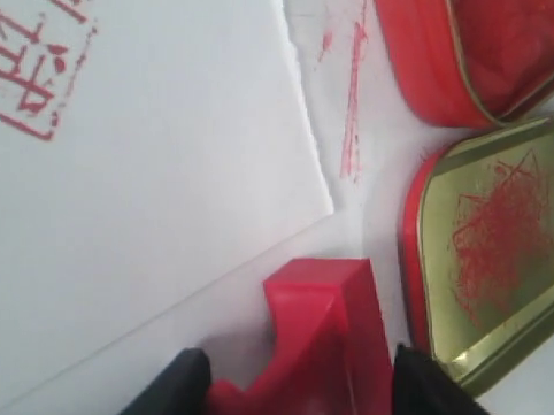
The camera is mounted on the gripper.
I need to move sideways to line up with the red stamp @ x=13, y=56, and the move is 0.048m left.
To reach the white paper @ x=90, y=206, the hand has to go left.
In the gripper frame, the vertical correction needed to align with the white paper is 0.041m up.
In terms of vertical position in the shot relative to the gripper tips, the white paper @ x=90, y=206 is further up.
